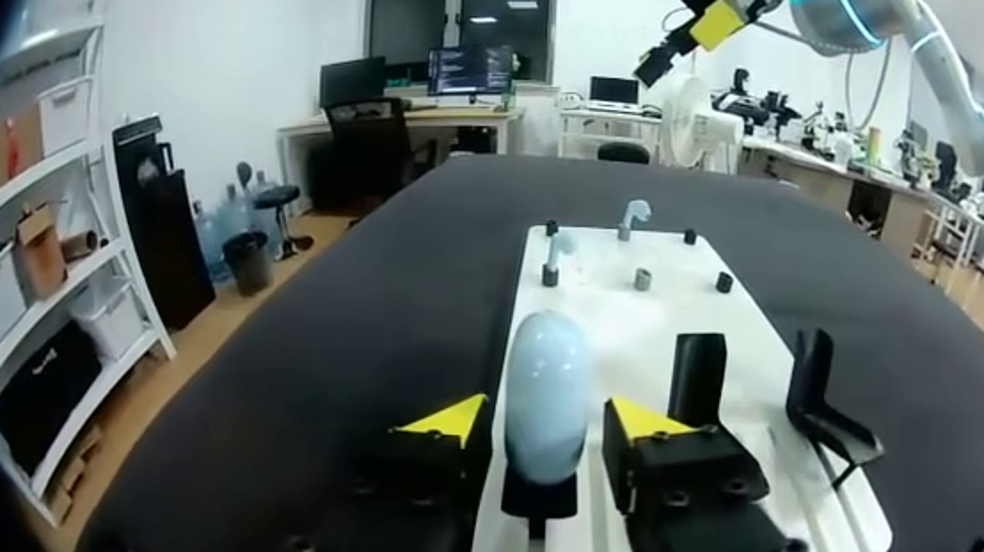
Q1. To grasp the case, what opening width is needed, in cm?
A1. 2.4

